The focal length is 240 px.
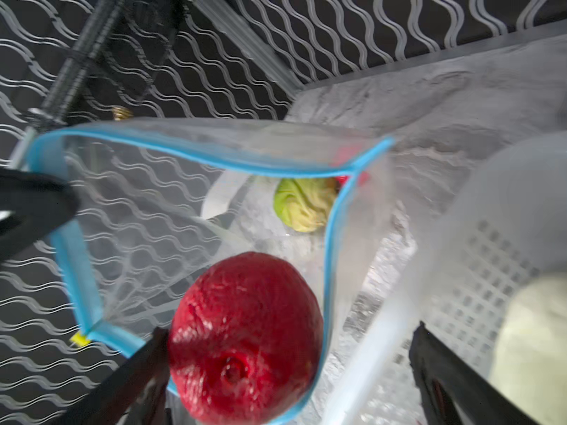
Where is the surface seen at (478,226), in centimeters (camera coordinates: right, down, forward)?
(11.8, 0.8, 13.9)

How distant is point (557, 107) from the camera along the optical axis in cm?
20.0

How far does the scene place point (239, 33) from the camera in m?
0.563

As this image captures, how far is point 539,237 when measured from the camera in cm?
14.9

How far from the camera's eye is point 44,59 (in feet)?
1.405

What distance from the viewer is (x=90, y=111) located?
47.8 centimetres

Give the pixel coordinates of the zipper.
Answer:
(76, 272)

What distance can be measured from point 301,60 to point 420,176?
0.439 metres

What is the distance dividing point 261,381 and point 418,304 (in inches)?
4.39

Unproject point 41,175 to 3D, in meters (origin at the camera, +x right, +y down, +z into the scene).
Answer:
(-0.104, -0.015, 0.106)

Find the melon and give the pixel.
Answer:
(305, 204)

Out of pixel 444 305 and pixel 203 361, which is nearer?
pixel 203 361

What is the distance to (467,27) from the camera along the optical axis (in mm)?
300

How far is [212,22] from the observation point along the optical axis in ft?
1.790

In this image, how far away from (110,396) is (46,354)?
0.726 m

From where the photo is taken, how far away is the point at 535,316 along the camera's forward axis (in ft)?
0.455

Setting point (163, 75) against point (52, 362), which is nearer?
point (163, 75)

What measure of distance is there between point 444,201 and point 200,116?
0.542 m

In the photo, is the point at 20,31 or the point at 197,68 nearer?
the point at 20,31
